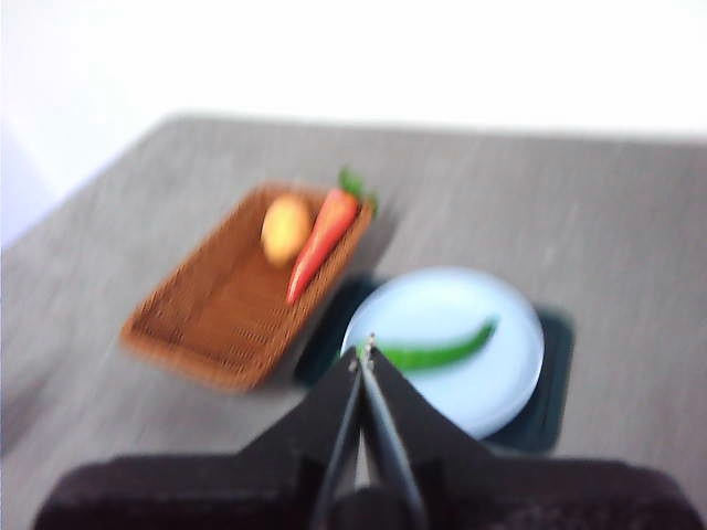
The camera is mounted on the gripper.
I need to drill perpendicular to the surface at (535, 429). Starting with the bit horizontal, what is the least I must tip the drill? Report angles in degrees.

86

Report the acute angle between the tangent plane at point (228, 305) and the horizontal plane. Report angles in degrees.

1

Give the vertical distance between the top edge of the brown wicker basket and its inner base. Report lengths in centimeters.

6

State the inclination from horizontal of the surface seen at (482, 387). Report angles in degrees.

6

